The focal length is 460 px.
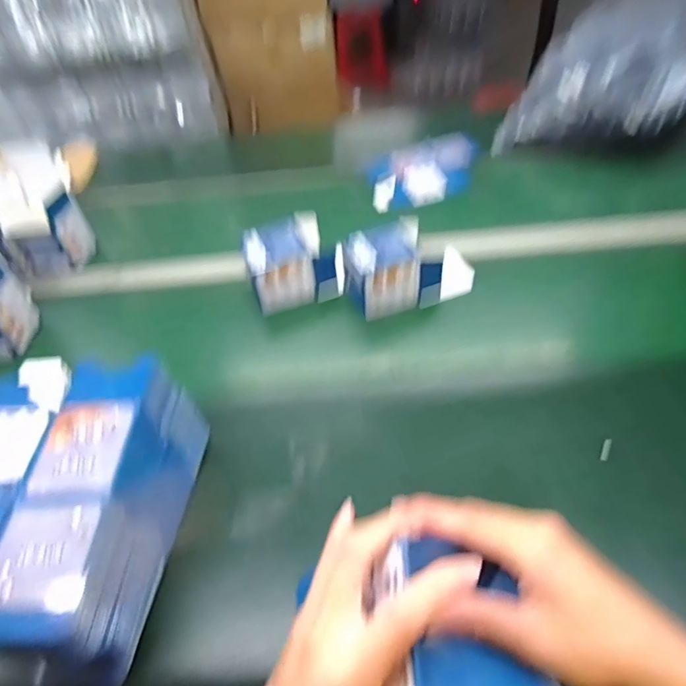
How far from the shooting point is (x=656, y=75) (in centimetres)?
82.4

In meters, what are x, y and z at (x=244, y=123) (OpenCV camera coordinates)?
(-0.310, -0.690, 1.462)

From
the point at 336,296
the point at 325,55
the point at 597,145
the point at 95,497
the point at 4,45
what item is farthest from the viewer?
the point at 325,55

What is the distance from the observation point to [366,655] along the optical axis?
7.95 inches

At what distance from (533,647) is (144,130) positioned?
1337 mm

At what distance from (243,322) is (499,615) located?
929 mm

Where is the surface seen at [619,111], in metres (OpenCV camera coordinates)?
(0.491, -0.412, 0.826)

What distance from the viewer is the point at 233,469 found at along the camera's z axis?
0.51 metres

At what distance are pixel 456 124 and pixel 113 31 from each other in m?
1.74

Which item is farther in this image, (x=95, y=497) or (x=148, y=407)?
(x=148, y=407)

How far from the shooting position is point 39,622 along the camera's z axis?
13.03 inches

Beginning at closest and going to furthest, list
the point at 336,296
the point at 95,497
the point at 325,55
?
the point at 95,497
the point at 336,296
the point at 325,55

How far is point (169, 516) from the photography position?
448 mm

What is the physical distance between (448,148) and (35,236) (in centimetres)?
76.9

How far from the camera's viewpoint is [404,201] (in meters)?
0.87

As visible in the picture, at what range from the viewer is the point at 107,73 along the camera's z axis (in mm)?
1093

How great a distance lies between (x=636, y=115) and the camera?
82.7 cm

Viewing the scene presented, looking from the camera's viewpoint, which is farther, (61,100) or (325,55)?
(325,55)

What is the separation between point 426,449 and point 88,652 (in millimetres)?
357

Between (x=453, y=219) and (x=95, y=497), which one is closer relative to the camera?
(x=95, y=497)

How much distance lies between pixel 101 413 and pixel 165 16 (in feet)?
3.30

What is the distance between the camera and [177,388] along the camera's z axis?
1.613 feet

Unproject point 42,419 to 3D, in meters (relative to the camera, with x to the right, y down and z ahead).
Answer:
(-0.274, 0.070, 0.423)
